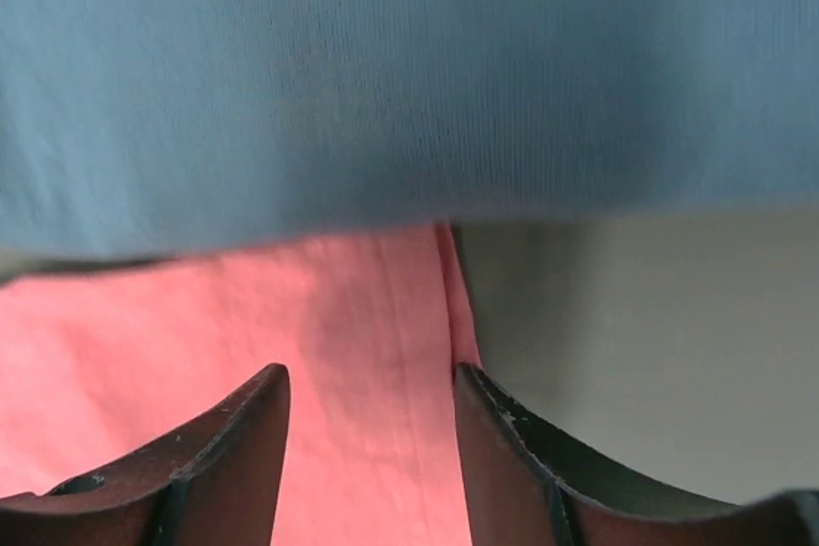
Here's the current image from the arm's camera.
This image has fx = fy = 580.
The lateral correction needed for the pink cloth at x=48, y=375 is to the left.
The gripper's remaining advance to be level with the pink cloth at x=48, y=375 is 22 mm.
